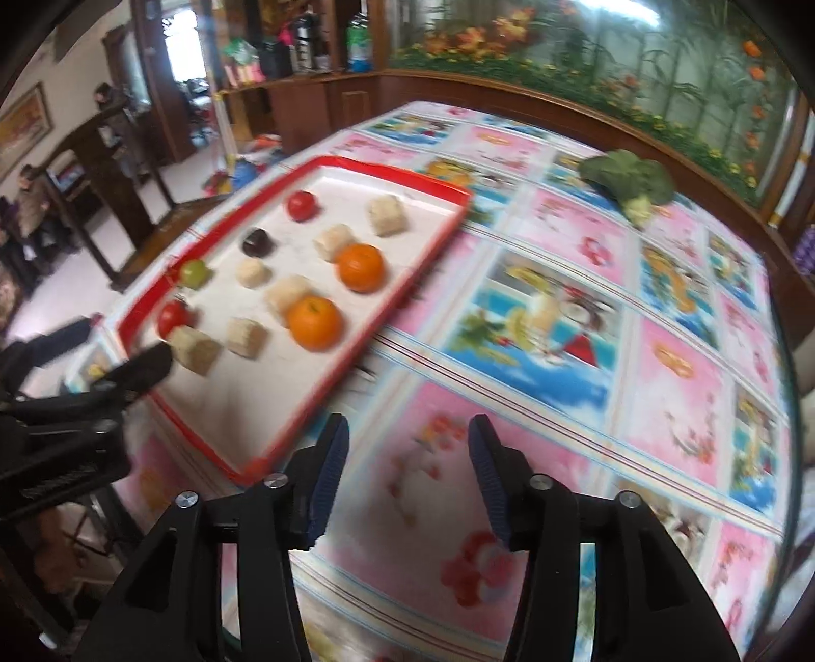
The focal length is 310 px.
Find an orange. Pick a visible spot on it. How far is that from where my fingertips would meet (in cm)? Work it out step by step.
Where the fingertips would meet: pixel (407, 425), depth ≈ 12.9 cm
Orange: pixel (315, 320), depth ≈ 18.4 cm
Ahead = object depth - fingertip depth = 18.4 - 12.9 = 5.5 cm
Right of the fingertips ≈ -5.5 cm
Down from the fingertips ≈ -4.8 cm
Total distance = sqrt(ahead^2 + right^2 + down^2) = sqrt(5.5^2 + (-5.5)^2 + (-4.8)^2) = 9.1 cm
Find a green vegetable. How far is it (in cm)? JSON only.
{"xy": [637, 182], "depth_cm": 26.9}
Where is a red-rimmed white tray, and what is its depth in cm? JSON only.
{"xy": [242, 414], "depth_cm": 17.5}
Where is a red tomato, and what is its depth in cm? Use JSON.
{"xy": [301, 205], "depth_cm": 26.4}
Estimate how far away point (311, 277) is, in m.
0.238
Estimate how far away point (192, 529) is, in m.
0.053
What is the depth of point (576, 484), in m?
0.152
